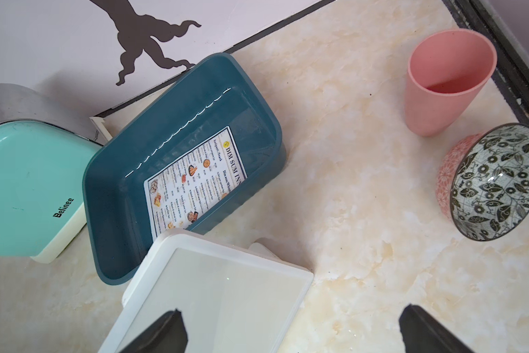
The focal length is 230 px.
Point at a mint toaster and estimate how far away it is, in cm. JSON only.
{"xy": [36, 143], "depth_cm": 36.1}
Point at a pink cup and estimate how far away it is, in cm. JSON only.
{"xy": [451, 65], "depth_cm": 27.0}
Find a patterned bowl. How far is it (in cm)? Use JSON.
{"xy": [492, 170], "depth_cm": 28.3}
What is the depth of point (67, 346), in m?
0.42
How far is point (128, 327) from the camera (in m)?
0.16
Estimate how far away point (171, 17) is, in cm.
45.4
